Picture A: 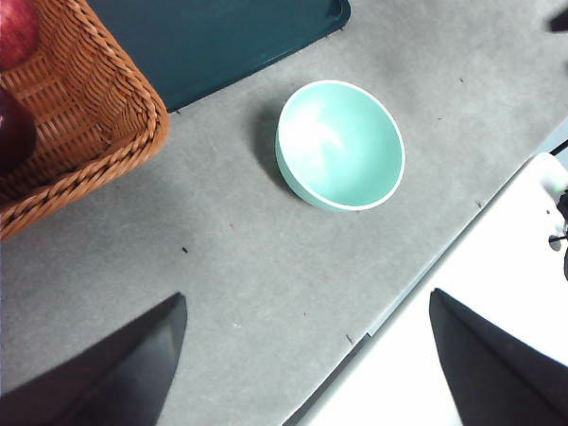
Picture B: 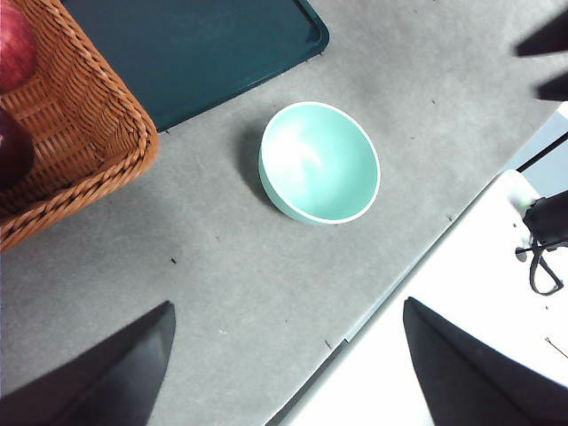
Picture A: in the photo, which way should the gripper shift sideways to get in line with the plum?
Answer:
left
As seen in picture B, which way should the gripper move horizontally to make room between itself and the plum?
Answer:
right
